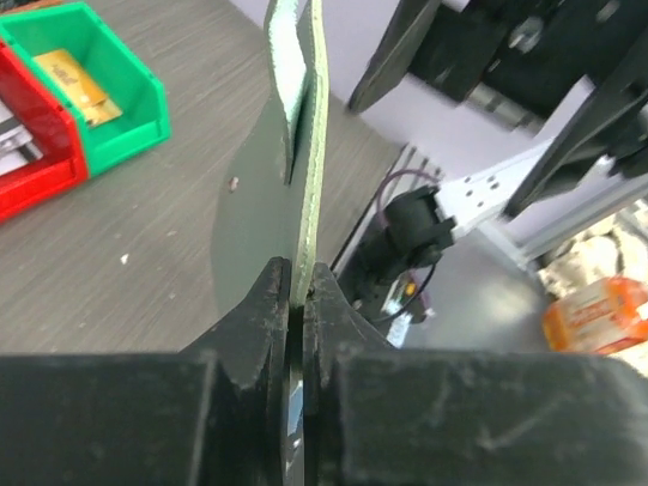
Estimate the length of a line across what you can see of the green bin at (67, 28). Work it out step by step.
Real size: about 18.7 cm
Opposite edges: (45, 8), (141, 152)
Size in the image = sqrt((141 - 45)^2 + (152 - 8)^2) = 173 px
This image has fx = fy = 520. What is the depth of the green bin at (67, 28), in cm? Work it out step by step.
Distance = focal length * real size / size in the image = 520 * 18.7 / 173 = 56.2 cm
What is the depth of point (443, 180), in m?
0.940
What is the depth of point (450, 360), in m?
0.033
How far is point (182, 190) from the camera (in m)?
0.626
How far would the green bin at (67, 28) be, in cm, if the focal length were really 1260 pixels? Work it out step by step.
Distance = focal length * real size / size in the image = 1260 * 18.7 / 173 = 136.2 cm
